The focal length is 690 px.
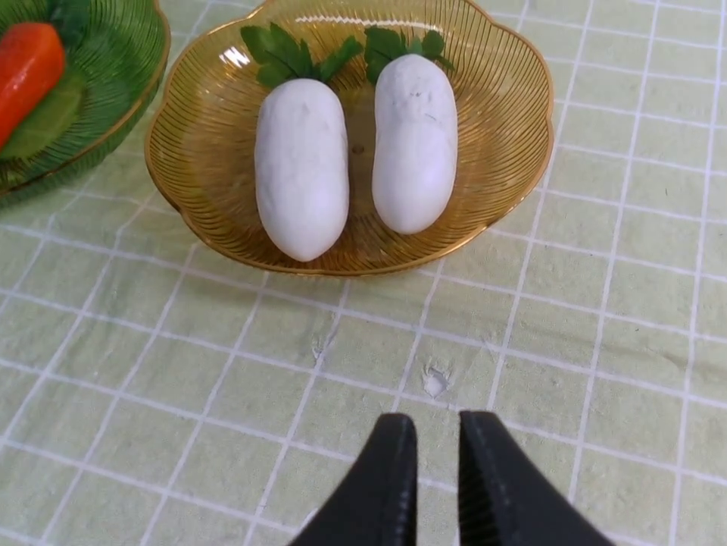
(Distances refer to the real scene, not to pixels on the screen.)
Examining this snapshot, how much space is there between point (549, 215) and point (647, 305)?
8.0 cm

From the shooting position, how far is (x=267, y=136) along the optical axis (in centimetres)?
40.3

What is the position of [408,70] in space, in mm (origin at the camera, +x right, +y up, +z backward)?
(27, 121, -412)

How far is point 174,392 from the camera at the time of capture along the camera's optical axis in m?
0.375

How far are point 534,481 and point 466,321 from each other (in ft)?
0.964

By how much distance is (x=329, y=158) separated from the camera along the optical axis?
0.397 meters

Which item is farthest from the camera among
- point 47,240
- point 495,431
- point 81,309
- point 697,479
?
point 47,240

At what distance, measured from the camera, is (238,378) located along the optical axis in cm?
37.6

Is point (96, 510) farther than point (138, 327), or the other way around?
point (138, 327)

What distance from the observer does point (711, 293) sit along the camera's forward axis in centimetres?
37.5

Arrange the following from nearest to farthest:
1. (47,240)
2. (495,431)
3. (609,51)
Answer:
1. (495,431)
2. (47,240)
3. (609,51)

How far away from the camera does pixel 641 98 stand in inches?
18.11

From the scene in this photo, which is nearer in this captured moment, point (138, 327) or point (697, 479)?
point (697, 479)

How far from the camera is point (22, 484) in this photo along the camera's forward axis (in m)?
0.355

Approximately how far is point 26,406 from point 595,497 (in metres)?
0.297

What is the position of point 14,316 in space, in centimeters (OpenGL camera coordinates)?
(-20.0, -2.5, -41.1)

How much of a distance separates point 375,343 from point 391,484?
0.289 metres

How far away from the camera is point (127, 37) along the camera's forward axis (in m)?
0.517

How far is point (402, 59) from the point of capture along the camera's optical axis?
42.0cm

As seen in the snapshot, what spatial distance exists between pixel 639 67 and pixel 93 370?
40.5cm

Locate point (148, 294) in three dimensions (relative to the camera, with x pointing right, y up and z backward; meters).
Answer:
(-0.124, -0.013, -0.409)

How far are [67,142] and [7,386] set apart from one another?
177 millimetres

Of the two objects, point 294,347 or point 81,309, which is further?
point 81,309
